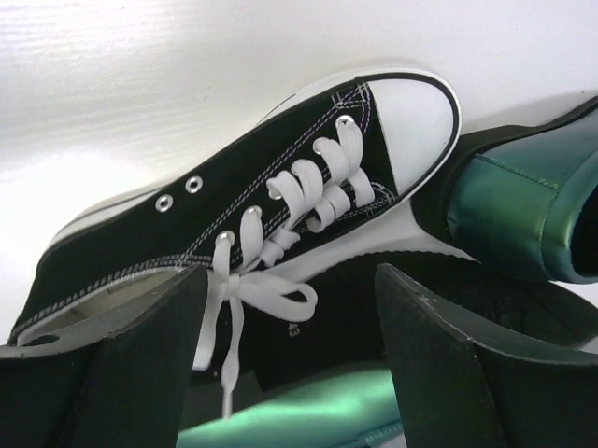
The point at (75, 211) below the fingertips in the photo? nope
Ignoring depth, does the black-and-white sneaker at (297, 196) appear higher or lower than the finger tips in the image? higher
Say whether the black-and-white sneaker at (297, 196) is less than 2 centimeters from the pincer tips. nope
